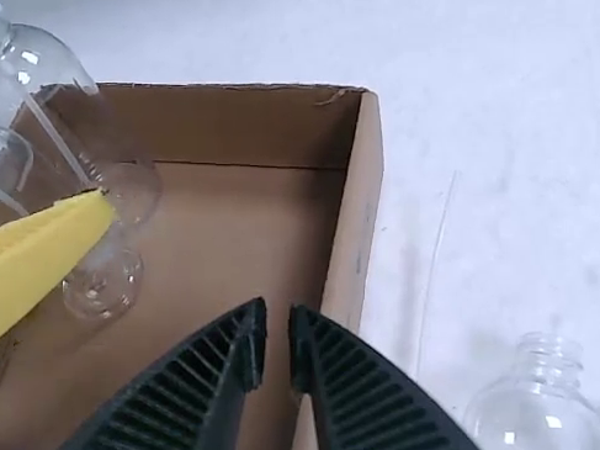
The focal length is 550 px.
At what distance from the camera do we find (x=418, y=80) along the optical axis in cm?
35.2

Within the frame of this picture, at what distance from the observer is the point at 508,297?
0.888 feet

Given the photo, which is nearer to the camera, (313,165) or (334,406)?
(334,406)

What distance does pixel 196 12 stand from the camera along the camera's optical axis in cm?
42.5

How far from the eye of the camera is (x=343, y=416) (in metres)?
0.098

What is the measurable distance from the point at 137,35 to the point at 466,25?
0.238 m

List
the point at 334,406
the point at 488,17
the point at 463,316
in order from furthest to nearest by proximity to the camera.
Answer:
1. the point at 488,17
2. the point at 463,316
3. the point at 334,406

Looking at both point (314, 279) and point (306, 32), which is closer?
point (314, 279)

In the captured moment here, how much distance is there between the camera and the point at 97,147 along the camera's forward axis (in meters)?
0.266

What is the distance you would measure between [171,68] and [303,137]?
0.155 metres

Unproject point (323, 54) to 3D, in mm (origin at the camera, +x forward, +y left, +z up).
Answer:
(379, -16, 115)

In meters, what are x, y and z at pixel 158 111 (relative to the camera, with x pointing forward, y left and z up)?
(0.293, 0.074, 0.059)

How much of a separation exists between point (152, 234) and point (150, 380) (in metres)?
0.217

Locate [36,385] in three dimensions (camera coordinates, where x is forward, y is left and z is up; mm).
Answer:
(284, 135, -82)

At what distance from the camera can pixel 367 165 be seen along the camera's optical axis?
0.250 meters

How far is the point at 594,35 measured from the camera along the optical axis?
350 millimetres

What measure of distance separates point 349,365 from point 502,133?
0.247 m

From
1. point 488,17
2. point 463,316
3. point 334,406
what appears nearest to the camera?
point 334,406

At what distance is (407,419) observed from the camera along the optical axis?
0.312 feet

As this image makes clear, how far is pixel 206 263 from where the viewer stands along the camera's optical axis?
0.300 metres

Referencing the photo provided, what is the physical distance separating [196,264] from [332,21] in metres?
0.206

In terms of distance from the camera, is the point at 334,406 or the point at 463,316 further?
the point at 463,316

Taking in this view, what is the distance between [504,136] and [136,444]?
11.20 inches
